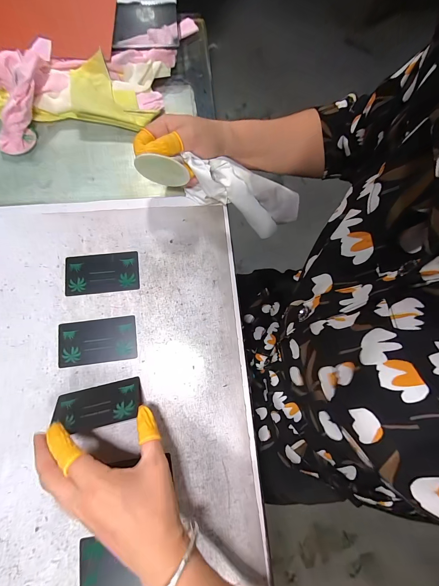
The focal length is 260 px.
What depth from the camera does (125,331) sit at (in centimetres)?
29.7

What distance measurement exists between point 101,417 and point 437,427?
25.8 cm

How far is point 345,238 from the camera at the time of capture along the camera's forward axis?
0.196 meters

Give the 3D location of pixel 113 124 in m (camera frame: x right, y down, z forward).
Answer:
(-0.151, -0.237, 0.365)

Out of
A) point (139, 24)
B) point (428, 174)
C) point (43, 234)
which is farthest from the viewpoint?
point (139, 24)

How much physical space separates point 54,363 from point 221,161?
30.0 cm

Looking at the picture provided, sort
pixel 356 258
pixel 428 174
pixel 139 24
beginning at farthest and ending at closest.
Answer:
pixel 139 24 → pixel 356 258 → pixel 428 174

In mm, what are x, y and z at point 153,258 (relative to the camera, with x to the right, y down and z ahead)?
(-83, -43, 321)

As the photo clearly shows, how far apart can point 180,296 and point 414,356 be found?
22.8 cm

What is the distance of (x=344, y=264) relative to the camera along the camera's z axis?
20.0 centimetres

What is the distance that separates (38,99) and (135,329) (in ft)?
1.154

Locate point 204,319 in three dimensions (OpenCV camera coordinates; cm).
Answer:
(-1.8, 3.1, 30.7)

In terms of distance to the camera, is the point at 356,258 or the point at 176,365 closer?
the point at 356,258

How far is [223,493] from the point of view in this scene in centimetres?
26.6

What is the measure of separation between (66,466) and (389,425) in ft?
0.765

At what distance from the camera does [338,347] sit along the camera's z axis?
0.182 meters

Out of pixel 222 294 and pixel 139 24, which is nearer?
pixel 222 294

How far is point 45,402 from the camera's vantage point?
0.273 m

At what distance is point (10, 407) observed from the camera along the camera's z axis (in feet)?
0.884

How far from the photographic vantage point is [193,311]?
0.309 metres

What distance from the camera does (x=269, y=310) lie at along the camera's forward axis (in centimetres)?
43.0

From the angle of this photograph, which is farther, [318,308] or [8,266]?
[8,266]

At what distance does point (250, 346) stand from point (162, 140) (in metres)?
0.325
